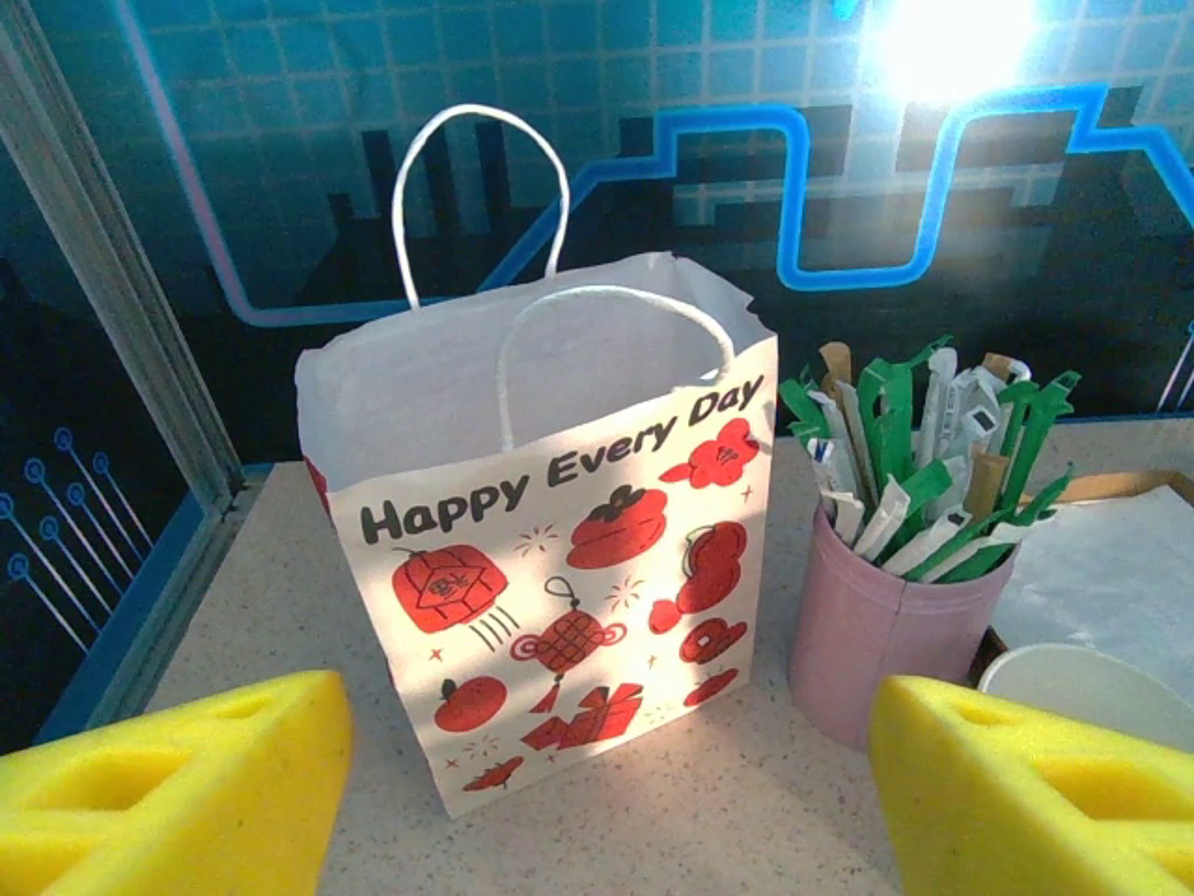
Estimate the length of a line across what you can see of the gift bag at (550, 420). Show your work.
Actual span ≈ 20.2 cm
Opposite edges: (331, 514), (765, 329)
Span in pixels = √((765 - 331)² + (514 - 329)²) = 472 px
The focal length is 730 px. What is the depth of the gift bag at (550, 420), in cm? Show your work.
Depth = focal length · actual span / span in pixels = 730 · 20.2 / 472 = 31.2 cm
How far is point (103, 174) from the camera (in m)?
0.551
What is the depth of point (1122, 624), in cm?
46.9
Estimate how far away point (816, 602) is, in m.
0.414
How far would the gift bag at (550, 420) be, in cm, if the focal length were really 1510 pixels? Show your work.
Depth = focal length · actual span / span in pixels = 1510 · 20.2 / 472 = 64.6 cm
